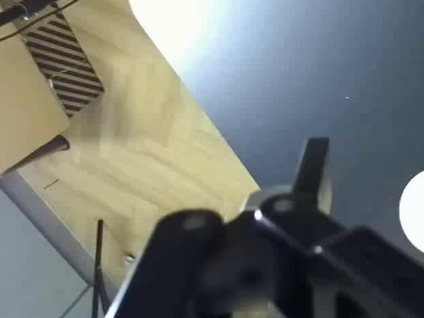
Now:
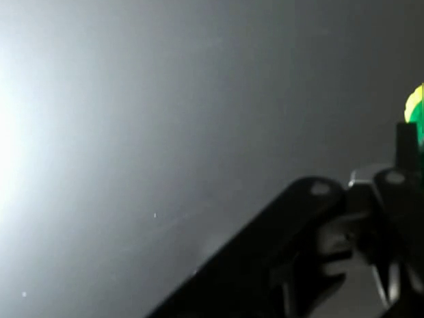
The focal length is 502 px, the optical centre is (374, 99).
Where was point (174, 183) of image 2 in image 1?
out of view
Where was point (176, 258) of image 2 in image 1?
out of view
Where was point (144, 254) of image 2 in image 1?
out of view
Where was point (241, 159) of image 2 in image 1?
out of view
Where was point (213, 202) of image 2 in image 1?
out of view
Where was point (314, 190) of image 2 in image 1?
on the gripper
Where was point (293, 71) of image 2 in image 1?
out of view
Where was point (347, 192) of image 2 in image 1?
on the gripper
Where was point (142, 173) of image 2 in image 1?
out of view
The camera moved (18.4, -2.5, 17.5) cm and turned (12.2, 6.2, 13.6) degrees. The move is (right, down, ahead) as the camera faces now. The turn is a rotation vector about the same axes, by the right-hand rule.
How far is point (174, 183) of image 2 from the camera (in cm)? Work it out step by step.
Match in image 1: out of view, so can't triangulate
Depth ~ 32.3 cm
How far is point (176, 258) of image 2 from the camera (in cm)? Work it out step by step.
Match in image 1: out of view, so can't triangulate
Depth ~ 35.0 cm
